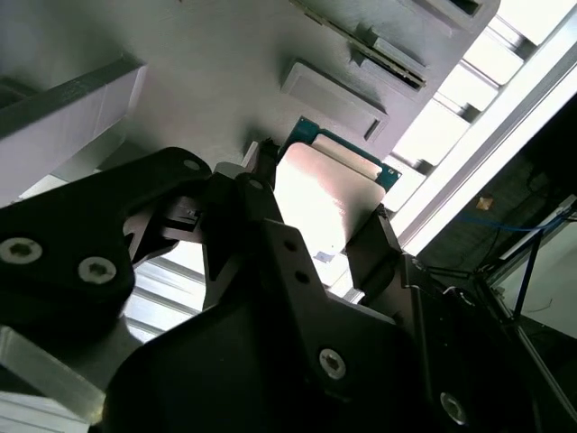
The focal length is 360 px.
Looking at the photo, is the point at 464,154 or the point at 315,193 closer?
the point at 315,193

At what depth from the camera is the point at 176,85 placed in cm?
19.2

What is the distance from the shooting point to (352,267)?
5.68 inches

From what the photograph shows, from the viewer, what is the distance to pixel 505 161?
0.218 metres

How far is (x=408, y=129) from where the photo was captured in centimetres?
20.9

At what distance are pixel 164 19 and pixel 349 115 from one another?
0.343ft

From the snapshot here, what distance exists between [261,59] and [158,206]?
11.8 centimetres

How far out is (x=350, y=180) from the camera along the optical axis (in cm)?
14.0

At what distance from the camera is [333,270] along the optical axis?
0.889 feet

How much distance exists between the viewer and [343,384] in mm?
62

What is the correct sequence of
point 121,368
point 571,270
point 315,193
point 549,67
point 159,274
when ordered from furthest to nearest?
point 571,270, point 159,274, point 549,67, point 315,193, point 121,368

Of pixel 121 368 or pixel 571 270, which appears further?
pixel 571 270

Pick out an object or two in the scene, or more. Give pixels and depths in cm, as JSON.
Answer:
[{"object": "cpu", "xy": [326, 191], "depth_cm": 14.0}]

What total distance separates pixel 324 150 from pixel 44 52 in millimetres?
161

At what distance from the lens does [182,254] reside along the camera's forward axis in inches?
10.49

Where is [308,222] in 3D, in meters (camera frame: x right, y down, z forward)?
(0.009, 0.003, 0.145)

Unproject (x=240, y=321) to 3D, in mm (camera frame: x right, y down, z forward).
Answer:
(-10, 22, 72)

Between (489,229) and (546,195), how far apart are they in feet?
0.656
